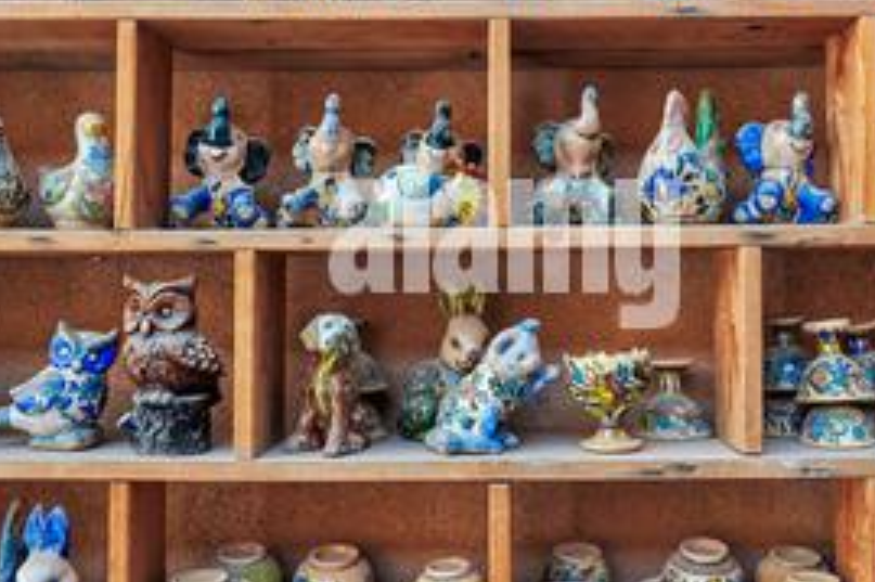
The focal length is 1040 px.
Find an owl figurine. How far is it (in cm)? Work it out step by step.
Position in the image: (167, 369)
Edges: (161, 281), (177, 453)
Size in the image = sqrt((177 - 161)^2 + (453 - 281)^2) = 173 px
Physical size: about 12.7 cm
Distance = focal length * physical size / size in the image = 1040 * 12.7 / 173 = 76.3 cm
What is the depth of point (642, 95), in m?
0.89
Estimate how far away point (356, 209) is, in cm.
78.4
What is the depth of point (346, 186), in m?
0.79
